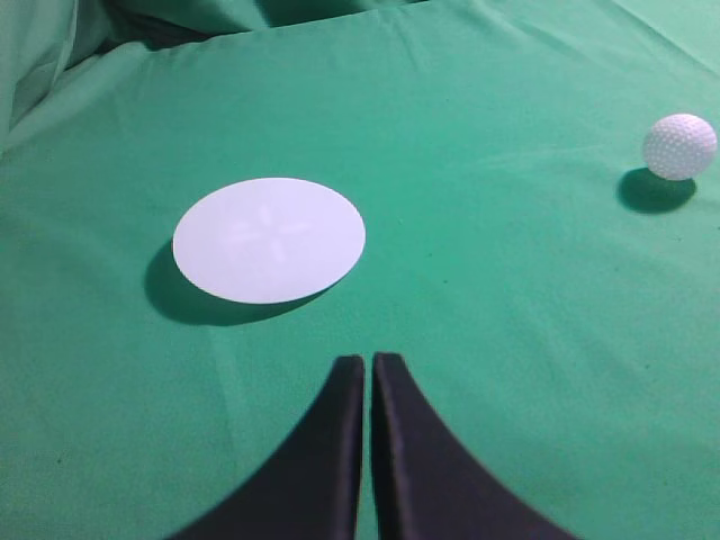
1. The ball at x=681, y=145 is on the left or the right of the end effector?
right
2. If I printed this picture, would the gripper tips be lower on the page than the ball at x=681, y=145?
yes
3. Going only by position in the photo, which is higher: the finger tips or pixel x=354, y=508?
the finger tips
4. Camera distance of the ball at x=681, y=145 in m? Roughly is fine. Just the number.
0.33
